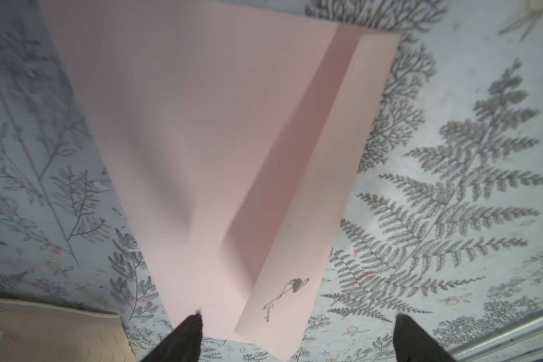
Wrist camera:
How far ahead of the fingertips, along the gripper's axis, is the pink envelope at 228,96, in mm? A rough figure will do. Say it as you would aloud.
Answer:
Twenty-six millimetres
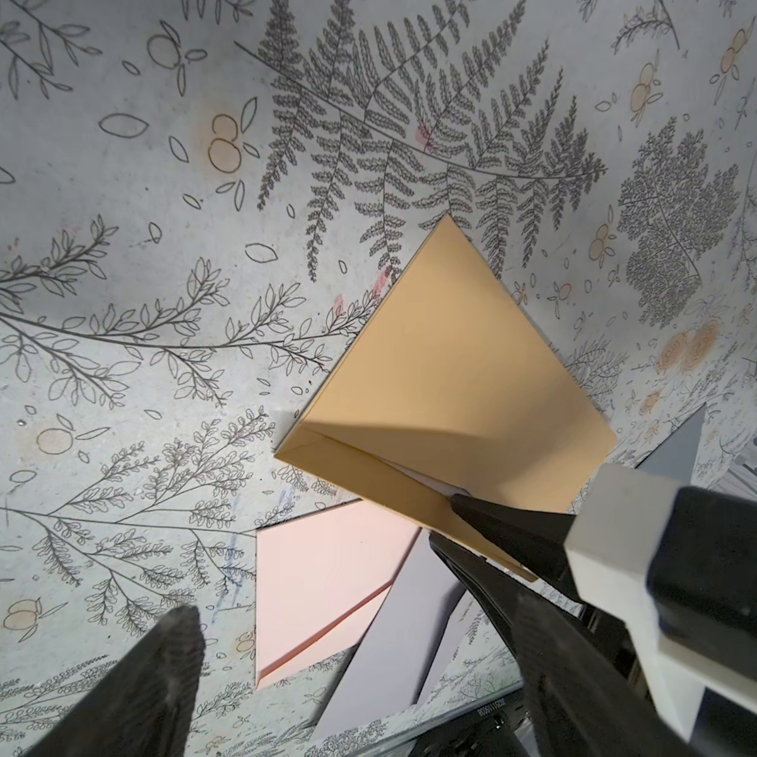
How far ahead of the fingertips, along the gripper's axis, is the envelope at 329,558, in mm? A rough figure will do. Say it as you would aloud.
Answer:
Ninety millimetres
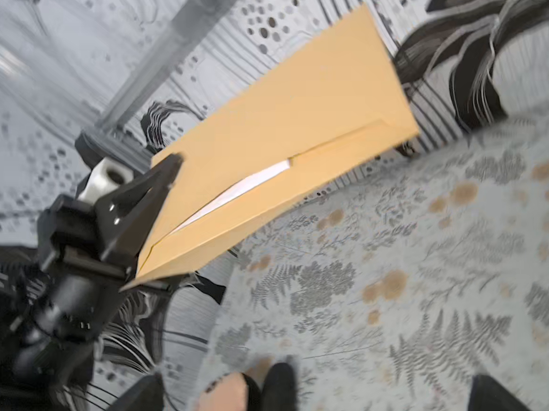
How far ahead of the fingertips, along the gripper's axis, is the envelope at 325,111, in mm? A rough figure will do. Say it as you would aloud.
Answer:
One hundred forty-two millimetres
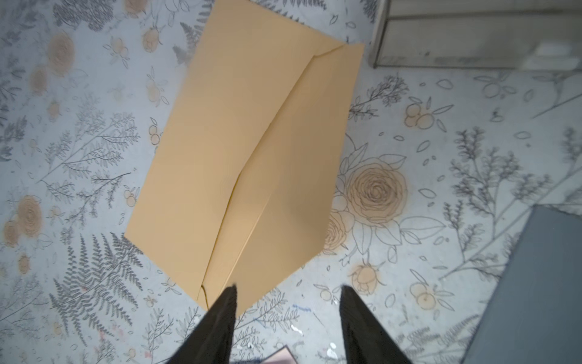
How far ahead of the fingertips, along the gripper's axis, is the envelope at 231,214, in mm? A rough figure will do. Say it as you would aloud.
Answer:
Seventy-three millimetres
